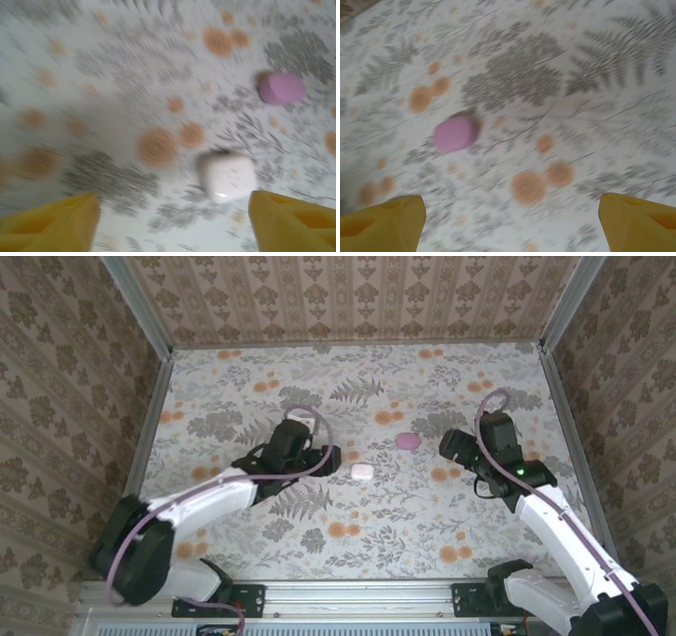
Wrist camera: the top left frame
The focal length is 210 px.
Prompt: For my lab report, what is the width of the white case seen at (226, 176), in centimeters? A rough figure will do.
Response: 6 cm

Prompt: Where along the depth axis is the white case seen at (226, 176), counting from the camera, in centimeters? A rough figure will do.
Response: 20 cm

